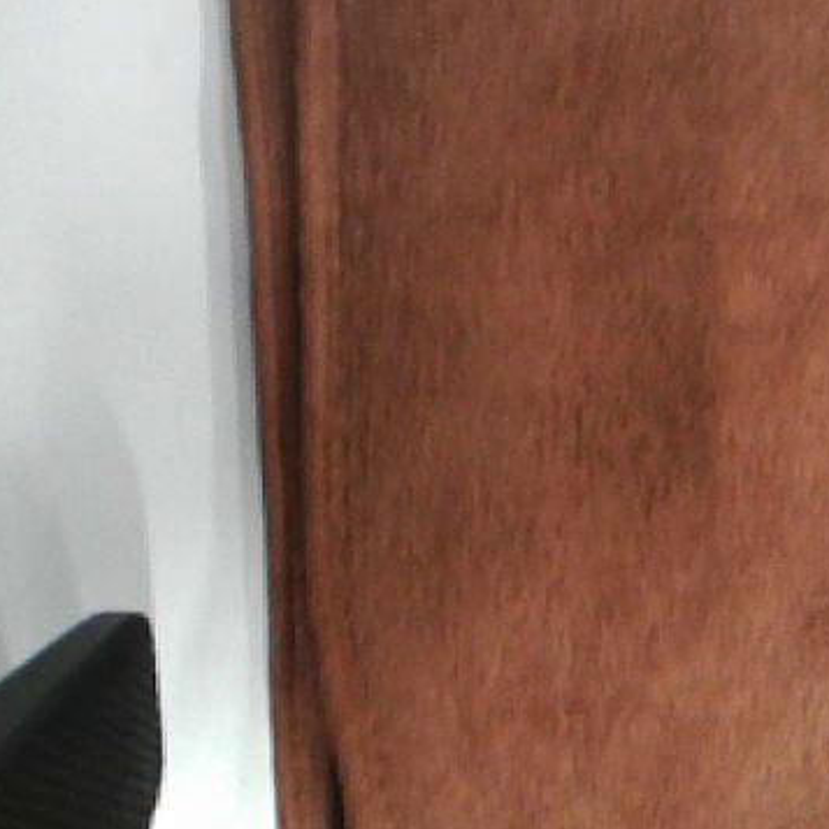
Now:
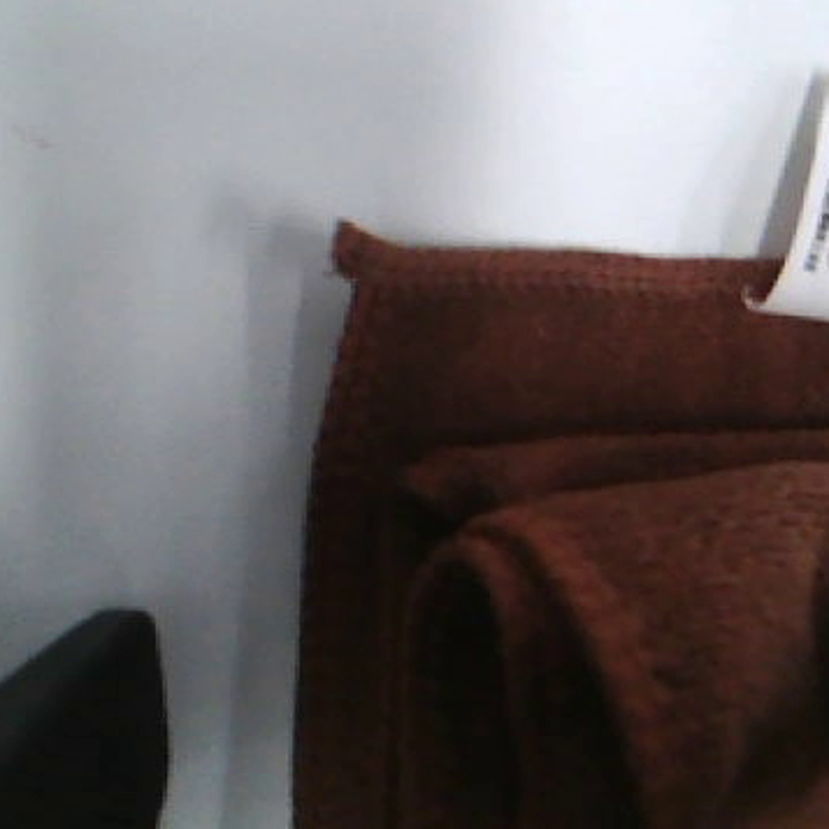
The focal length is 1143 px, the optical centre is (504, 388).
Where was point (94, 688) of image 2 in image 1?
on the gripper
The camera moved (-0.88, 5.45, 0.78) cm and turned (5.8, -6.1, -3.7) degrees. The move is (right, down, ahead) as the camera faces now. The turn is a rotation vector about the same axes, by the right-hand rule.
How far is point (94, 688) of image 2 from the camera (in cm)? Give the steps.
Same point in image 1: it moves with the camera, so can't triangulate
Depth ≈ 10.0 cm
